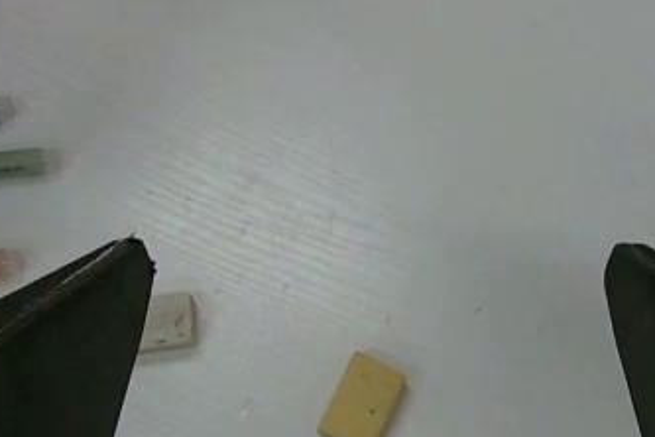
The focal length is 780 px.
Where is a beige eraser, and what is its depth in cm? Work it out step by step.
Location: (355, 420)
Endpoints: (335, 390), (389, 418)
Apparent size = sqrt((389 - 335)**2 + (418 - 390)**2) = 61 px
True size ~ 2.2 cm
Depth = focal length * true size / apparent size = 780 * 2.2 / 61 = 28.1 cm
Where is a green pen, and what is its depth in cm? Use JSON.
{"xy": [36, 162], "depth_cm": 32.7}
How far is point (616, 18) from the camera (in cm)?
37.2
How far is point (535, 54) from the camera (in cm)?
36.2
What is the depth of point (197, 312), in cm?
30.7
